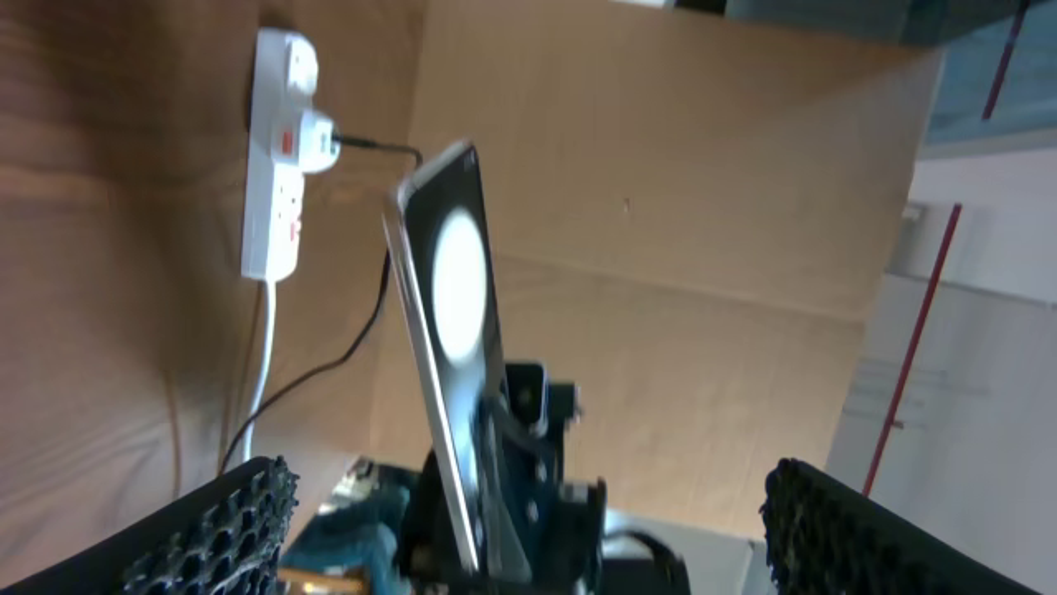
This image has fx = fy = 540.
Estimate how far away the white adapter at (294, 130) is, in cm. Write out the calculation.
True span ≈ 20.8 cm
Edge pixels: (285, 276), (301, 35)
Span in the image = √((301 - 285)² + (276 - 35)²) = 242 px
Depth = focal length · true span / span in the image = 540 · 20.8 / 242 = 46.4 cm
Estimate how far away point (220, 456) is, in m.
0.490
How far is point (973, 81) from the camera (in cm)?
226.0
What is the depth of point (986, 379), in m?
2.493
